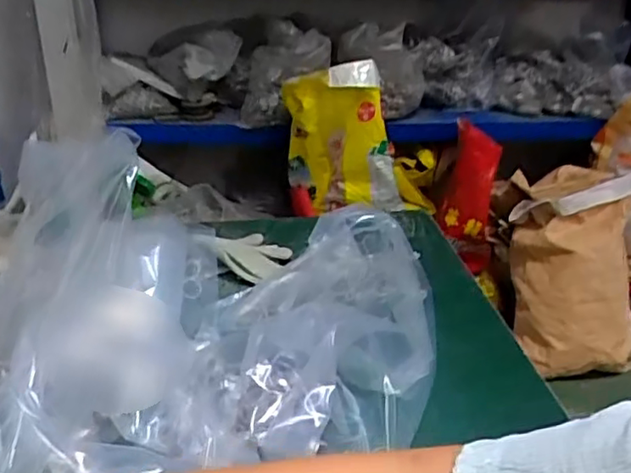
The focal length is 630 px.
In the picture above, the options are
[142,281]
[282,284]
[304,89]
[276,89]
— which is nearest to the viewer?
[142,281]

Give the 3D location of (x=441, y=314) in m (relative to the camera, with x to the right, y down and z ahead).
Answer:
(0.130, 0.080, 0.648)

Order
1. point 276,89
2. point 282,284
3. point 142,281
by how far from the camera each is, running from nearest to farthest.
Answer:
point 142,281, point 282,284, point 276,89

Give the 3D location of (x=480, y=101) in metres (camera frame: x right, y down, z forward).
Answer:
(0.513, -0.421, 1.945)

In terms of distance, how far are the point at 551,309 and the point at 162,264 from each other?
4.152 ft

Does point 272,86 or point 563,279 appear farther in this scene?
point 272,86

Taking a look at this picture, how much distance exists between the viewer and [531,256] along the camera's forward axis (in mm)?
1688

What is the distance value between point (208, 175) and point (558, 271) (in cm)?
115.6

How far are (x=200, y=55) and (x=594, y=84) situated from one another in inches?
48.19

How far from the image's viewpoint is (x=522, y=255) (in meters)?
1.708

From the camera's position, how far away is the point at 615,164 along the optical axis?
1878mm

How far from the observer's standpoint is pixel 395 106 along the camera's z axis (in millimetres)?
1813

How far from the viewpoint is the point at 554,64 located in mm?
1938

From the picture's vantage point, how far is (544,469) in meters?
0.248

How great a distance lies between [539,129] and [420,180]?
15.38 inches

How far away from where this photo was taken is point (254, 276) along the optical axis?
0.720m

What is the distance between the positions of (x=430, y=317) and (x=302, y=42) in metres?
1.238

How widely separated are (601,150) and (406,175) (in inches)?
23.12

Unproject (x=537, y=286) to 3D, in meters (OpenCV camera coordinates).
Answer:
(0.590, 0.132, 1.662)

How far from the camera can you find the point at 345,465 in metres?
0.294

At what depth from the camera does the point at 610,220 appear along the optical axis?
5.312 ft

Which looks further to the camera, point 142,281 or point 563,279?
point 563,279

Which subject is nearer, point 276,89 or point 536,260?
point 536,260
